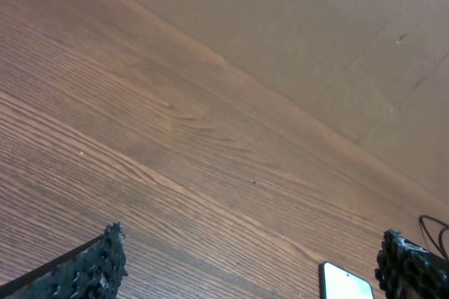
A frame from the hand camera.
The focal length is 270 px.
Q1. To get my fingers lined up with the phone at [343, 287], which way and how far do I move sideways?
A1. 101 mm right, approximately.

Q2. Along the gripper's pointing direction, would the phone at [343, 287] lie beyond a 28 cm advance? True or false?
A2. False.

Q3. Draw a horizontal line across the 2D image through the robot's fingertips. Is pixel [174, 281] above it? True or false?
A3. False.

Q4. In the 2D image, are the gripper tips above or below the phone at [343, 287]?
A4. In the 2D image, the gripper tips are above the phone at [343, 287].

